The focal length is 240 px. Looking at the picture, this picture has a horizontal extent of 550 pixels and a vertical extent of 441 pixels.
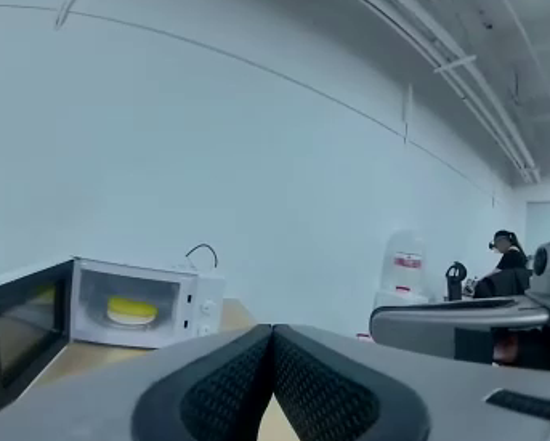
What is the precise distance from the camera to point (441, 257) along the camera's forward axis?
2.130 m

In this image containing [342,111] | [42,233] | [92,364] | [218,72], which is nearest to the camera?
[92,364]

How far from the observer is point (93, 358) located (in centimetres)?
45.0

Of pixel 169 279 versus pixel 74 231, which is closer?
pixel 169 279

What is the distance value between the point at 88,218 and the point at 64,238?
13.8 cm

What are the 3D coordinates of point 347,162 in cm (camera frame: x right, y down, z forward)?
(46.9, -37.1, 151.1)

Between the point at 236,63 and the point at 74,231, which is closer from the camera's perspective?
the point at 74,231

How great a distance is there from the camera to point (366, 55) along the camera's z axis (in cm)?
161.9

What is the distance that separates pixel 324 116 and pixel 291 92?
26.5 centimetres

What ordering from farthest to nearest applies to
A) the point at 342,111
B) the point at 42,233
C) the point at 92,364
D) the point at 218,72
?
1. the point at 342,111
2. the point at 218,72
3. the point at 42,233
4. the point at 92,364

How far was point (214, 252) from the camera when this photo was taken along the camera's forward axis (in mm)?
1125

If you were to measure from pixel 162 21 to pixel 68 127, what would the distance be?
2.382 feet

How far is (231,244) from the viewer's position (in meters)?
1.182

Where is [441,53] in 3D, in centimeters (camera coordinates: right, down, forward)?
(169.2, -164.1, 184.5)

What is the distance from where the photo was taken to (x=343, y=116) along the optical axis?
1.499 metres

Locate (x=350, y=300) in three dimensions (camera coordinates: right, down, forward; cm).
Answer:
(50.9, 54.5, 157.4)

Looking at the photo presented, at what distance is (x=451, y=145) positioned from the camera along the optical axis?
223.7 centimetres

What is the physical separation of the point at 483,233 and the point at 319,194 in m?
2.889

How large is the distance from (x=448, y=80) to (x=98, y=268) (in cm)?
338.7

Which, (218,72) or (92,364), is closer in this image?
(92,364)

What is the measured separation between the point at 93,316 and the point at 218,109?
1.029m

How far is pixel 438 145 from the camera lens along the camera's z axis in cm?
209.4

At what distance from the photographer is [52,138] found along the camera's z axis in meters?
0.779
